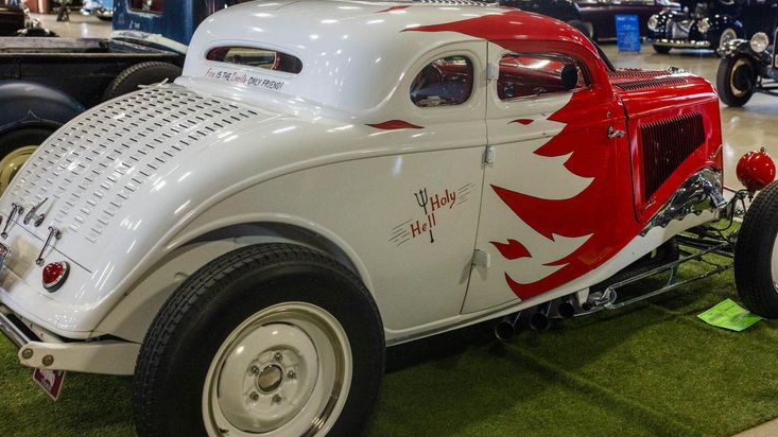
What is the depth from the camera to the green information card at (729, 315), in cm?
441.8
